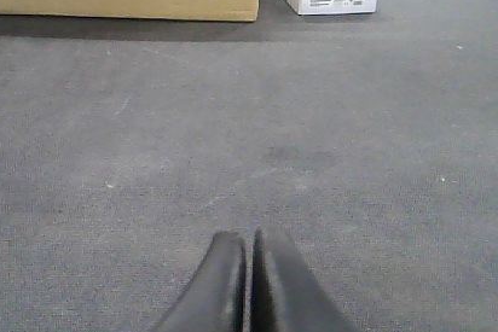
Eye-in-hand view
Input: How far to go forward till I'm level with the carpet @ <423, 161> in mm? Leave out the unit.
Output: 386
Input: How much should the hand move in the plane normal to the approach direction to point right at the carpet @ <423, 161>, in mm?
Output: 160 to the right; 161 down
